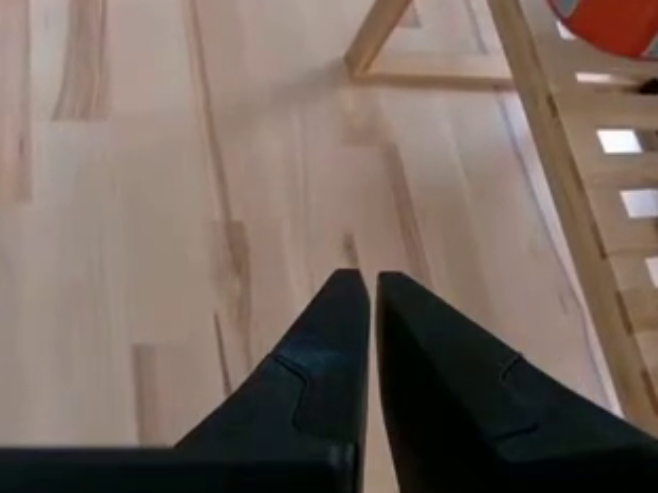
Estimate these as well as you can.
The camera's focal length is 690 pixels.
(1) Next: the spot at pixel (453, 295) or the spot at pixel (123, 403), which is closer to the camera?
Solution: The spot at pixel (123, 403) is nearer the lens.
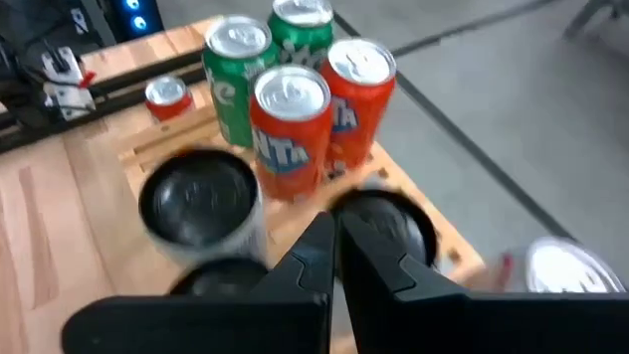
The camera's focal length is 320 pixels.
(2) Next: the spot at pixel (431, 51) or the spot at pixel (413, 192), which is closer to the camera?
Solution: The spot at pixel (413, 192) is nearer the lens.
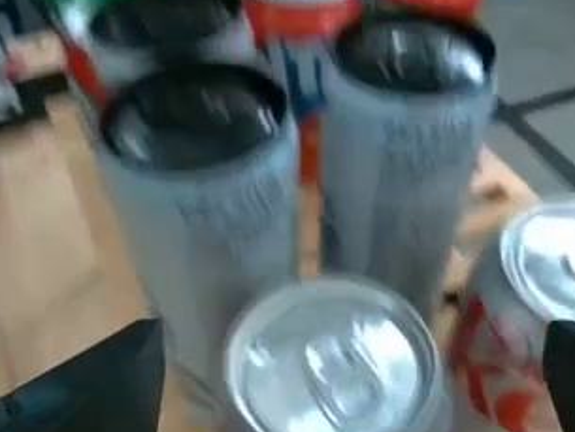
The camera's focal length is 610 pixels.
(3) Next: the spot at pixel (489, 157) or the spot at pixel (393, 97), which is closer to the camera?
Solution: The spot at pixel (393, 97) is nearer the lens.
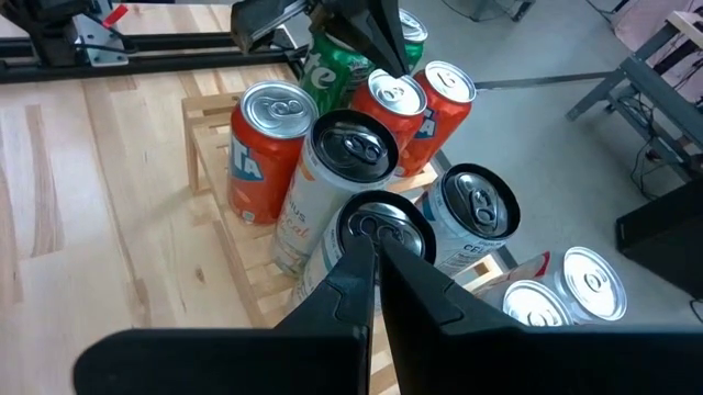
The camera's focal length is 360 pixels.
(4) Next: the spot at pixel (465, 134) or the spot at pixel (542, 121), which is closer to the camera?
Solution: The spot at pixel (465, 134) is nearer the lens.
